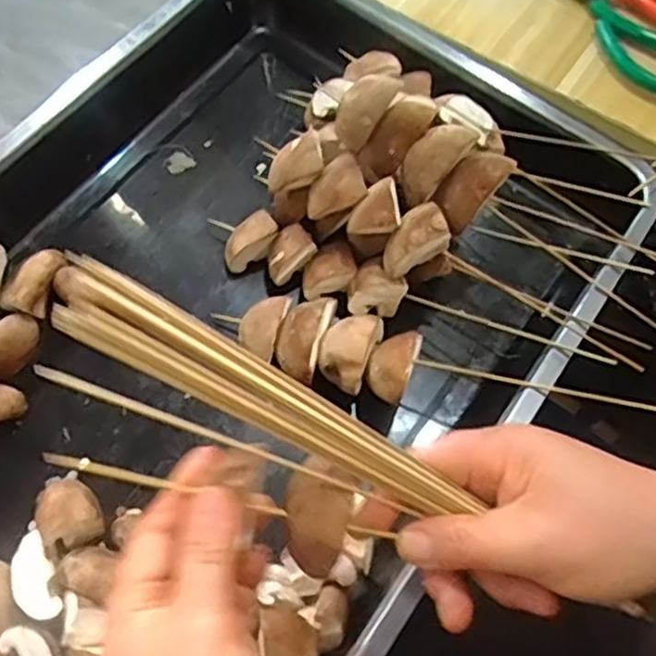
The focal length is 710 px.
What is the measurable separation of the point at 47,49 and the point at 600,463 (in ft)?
5.014

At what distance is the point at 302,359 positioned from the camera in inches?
18.40

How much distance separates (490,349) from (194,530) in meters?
0.285

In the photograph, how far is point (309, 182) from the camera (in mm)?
489

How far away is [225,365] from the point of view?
309mm

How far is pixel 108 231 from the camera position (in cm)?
54.1

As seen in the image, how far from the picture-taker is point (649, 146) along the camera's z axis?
1.711 feet

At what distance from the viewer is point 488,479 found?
12.51 inches

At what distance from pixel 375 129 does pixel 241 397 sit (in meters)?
0.233

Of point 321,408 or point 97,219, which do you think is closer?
point 321,408

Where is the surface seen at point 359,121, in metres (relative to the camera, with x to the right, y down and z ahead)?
(0.020, -0.135, 0.463)

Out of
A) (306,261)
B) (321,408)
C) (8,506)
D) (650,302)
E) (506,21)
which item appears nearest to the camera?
(321,408)

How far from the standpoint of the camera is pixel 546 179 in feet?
1.740

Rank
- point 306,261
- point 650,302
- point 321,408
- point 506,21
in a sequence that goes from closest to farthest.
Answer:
1. point 321,408
2. point 306,261
3. point 506,21
4. point 650,302

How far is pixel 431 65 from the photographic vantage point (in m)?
0.561

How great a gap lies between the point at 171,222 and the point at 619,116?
1.132 ft

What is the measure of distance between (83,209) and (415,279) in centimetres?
26.2

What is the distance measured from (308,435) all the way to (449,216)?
0.713 ft

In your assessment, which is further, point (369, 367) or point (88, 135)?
point (88, 135)

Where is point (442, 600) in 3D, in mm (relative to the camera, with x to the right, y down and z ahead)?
(51, 122, 320)

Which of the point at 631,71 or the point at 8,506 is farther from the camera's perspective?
the point at 631,71

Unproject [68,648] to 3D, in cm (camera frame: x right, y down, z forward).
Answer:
(-14.3, 17.6, 38.7)

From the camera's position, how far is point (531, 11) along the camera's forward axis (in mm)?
571
